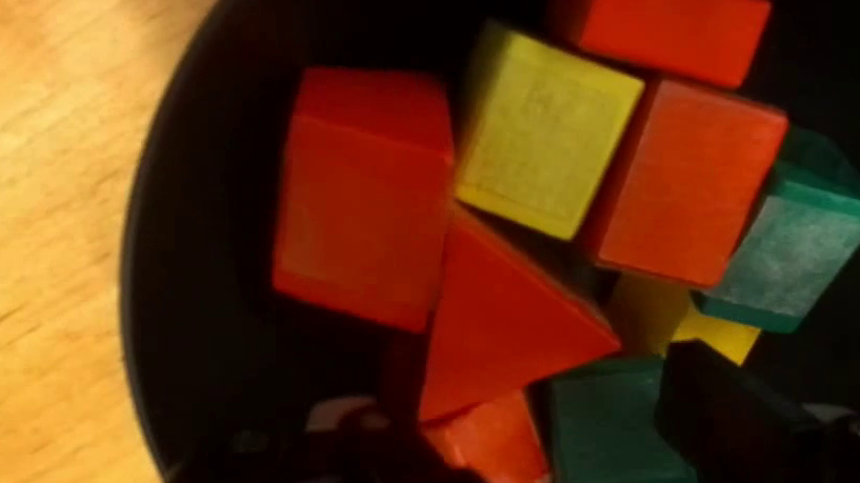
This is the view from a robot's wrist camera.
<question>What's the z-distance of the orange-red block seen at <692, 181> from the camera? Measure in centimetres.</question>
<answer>14.3 cm</answer>
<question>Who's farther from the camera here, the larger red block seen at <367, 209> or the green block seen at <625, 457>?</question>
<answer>the green block</answer>
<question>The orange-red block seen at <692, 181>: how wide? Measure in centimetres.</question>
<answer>2.8 cm</answer>
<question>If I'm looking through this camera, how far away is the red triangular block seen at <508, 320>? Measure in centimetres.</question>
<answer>15.1 cm</answer>
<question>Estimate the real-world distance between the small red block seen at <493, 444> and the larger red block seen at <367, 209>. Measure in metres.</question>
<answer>0.059 m</answer>
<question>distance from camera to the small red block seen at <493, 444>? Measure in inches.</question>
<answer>6.5 in</answer>
